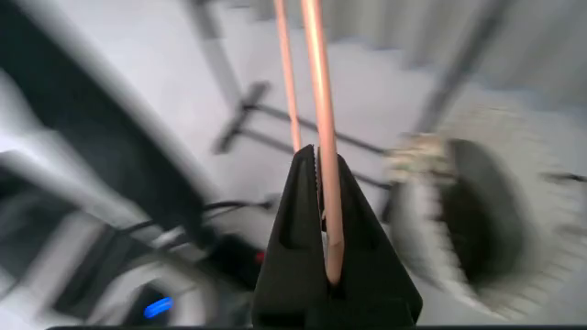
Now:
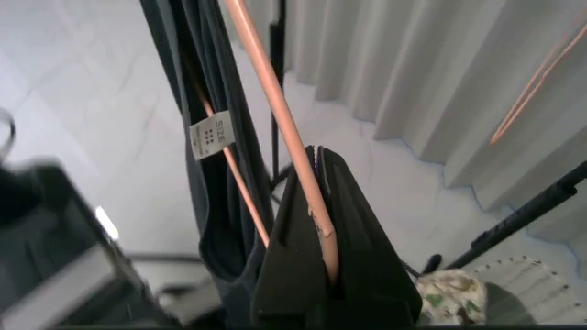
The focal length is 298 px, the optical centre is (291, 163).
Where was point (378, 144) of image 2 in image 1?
[330, 47]
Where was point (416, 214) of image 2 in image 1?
[383, 102]
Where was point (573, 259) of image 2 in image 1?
[530, 97]
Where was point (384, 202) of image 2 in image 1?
[351, 101]
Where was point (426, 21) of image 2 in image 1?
out of view
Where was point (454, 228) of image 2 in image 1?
[421, 104]
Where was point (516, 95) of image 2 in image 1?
out of view
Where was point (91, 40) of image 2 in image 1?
out of view
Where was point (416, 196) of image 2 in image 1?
[379, 86]
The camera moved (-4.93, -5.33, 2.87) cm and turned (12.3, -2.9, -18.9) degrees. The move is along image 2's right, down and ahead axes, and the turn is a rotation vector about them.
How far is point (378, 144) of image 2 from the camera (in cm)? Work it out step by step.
Same point in image 1: (330, 47)
Lens distortion: small
Corrected for the turn = (330, 47) rotated by (-12.3, 2.9, 18.9) degrees = (367, 134)
Disparity in x = 367 - 378 = -11 px
Pixels from centre = 367 - 291 = 76 px
Depth = (focal length · move right - pixels from centre · move ahead) / disparity = (298 · (-4.93) - 76 · 2.87) / (-11) = (-1469.14 - 218.12) / (-11) = -1687.26 / (-11) = 153.4 cm
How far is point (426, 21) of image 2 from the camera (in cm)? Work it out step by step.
Same point in image 1: out of view, so can't triangulate
Depth ≈ 107.0 cm
